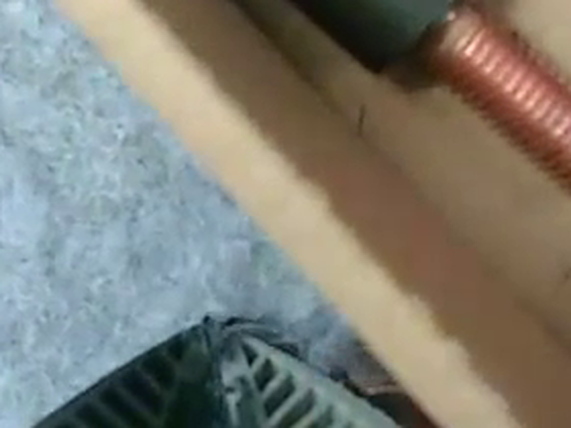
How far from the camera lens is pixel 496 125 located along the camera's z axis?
105 mm

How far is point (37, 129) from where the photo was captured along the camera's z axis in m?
0.12

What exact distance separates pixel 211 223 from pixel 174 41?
58 mm

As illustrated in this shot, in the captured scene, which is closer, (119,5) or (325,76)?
(119,5)

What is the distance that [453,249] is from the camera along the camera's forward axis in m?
0.10

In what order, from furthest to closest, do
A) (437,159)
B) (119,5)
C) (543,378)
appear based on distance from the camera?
1. (437,159)
2. (543,378)
3. (119,5)

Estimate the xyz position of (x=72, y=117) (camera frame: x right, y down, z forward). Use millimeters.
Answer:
(-28, -13, 118)

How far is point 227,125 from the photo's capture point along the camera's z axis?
0.06 meters

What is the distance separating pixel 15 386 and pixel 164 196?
0.116 feet

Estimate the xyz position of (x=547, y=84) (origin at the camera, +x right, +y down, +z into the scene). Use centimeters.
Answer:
(2.8, -1.4, 10.1)

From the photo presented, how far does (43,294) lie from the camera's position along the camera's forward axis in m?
0.12

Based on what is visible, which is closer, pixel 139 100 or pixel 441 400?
pixel 441 400

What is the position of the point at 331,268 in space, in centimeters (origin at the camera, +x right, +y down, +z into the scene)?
(0.3, 0.4, 6.7)

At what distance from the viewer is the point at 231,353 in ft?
0.40

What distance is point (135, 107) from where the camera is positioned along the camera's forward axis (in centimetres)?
11.8

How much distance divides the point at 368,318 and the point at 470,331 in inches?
0.52

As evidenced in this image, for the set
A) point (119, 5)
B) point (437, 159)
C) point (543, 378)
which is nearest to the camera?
point (119, 5)

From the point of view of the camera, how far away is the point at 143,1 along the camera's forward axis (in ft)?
0.21

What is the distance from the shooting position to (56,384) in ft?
0.42

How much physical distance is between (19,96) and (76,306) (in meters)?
0.03

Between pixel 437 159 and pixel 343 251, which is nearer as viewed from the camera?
pixel 343 251

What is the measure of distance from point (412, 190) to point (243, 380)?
0.03 m

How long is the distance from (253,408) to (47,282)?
0.114ft
